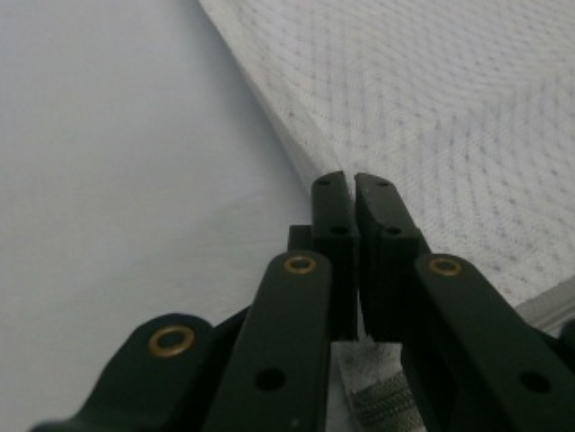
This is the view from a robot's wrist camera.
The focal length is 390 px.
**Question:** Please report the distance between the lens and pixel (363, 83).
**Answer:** Depth: 0.151 m.

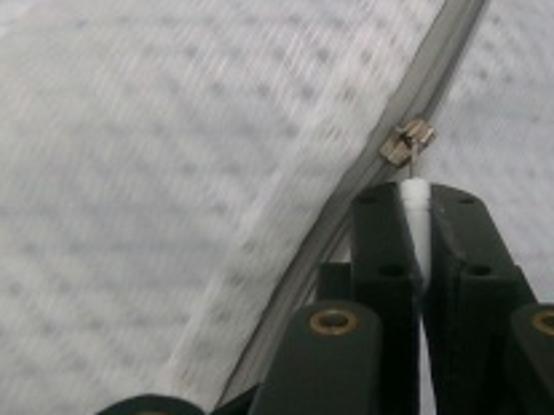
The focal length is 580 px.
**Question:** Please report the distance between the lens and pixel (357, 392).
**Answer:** Depth: 0.062 m.

